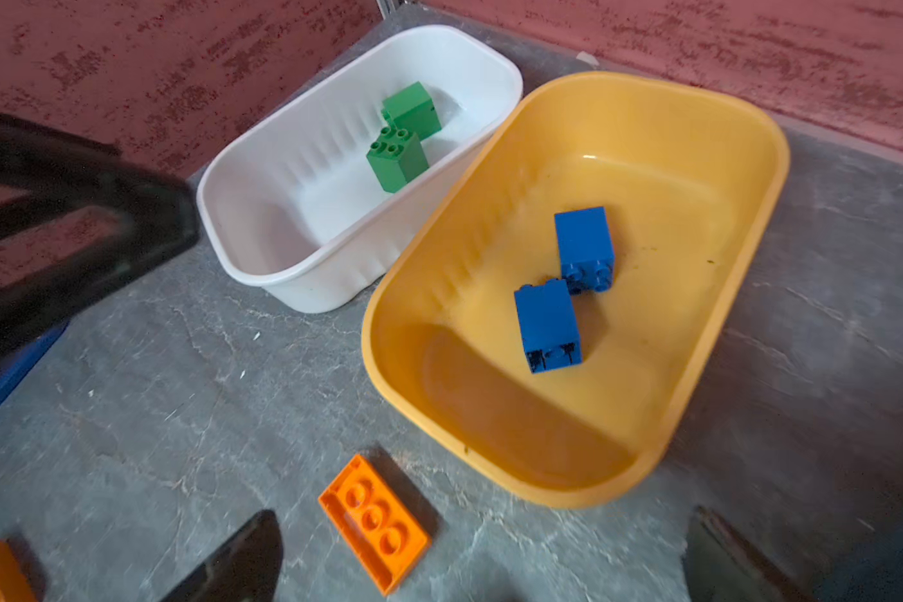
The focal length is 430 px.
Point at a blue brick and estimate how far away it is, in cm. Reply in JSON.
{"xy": [545, 307], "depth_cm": 25.0}
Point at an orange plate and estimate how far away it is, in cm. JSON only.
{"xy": [378, 527], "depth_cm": 23.4}
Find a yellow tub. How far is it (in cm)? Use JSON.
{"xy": [665, 152], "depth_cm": 30.1}
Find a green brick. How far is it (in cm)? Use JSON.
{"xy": [408, 109], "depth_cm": 37.5}
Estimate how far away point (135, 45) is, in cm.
42.7
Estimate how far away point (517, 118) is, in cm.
29.3
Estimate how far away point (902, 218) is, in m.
0.265
